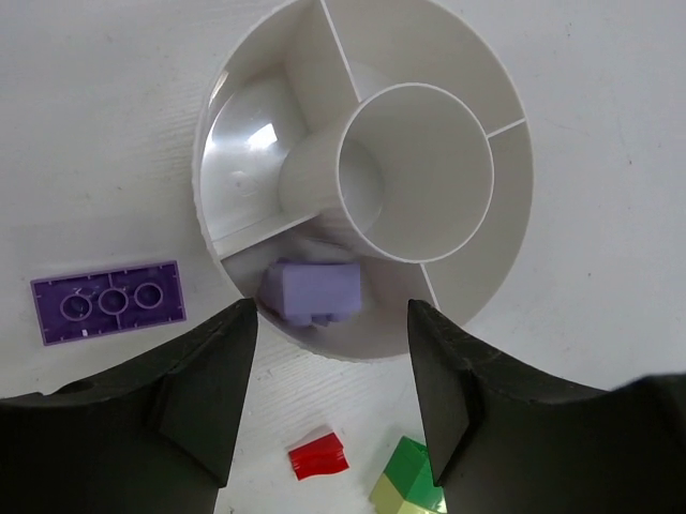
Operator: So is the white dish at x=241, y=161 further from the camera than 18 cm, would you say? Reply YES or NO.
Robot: YES
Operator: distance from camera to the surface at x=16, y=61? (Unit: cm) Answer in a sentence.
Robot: Along the camera's viewing axis, the surface at x=16, y=61 is 19.6 cm out.
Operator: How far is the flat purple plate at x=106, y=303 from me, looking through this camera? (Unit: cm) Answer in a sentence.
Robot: Measured from the camera, the flat purple plate at x=106, y=303 is 20.1 cm away.
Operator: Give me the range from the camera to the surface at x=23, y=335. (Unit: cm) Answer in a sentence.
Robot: Relative to the camera, the surface at x=23, y=335 sits at a depth of 20.8 cm.
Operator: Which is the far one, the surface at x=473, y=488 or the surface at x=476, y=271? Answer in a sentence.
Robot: Of the surface at x=473, y=488 and the surface at x=476, y=271, the camera is farther from the surface at x=476, y=271.
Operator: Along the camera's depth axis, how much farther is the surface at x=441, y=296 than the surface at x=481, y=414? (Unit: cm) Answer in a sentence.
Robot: From the camera, the surface at x=441, y=296 is more distant than the surface at x=481, y=414 by 13.5 cm.
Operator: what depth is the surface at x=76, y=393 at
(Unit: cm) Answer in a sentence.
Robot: From where the picture was taken, the surface at x=76, y=393 is about 7.0 cm away.
